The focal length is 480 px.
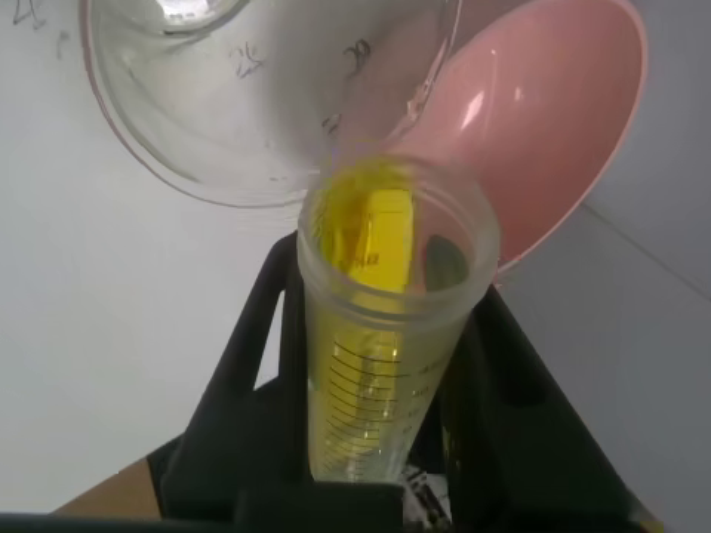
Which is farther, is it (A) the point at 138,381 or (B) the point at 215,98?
(A) the point at 138,381

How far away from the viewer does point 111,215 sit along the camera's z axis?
0.705 feet

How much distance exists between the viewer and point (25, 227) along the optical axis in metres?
0.20

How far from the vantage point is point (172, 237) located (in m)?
0.24

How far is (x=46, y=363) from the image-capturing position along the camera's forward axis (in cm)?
25.3

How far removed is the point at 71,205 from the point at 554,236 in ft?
1.36

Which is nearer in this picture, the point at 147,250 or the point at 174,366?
the point at 147,250

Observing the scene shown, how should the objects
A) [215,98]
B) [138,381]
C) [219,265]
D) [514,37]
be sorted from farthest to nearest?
[138,381] → [219,265] → [514,37] → [215,98]

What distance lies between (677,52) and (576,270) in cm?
23.6

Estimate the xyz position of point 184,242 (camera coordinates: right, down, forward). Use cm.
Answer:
(-8.9, -1.3, 24.6)

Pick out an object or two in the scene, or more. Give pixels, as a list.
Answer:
- beaker (252, 102)

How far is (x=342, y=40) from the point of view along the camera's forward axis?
215 millimetres

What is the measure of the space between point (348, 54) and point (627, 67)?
0.405 ft

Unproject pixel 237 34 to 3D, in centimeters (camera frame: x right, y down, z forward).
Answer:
(-4.7, -9.3, 19.0)

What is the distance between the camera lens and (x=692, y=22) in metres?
0.25

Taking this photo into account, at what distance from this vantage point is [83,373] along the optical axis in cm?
27.3

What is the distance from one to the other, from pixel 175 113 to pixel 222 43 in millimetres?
35

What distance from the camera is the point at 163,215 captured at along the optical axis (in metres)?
0.23
